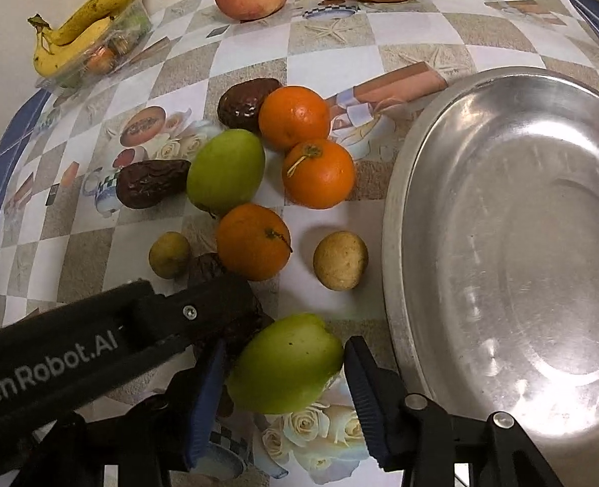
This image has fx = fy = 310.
The distance from the camera to the green fruit at (x=286, y=364) is eleven centimetres.
In the comparison between pixel (x=278, y=55) and the steel bowl at (x=535, y=271), the closer to the camera is the steel bowl at (x=535, y=271).
Out of pixel (x=228, y=476) and pixel (x=128, y=422), the one further from the camera is pixel (x=228, y=476).
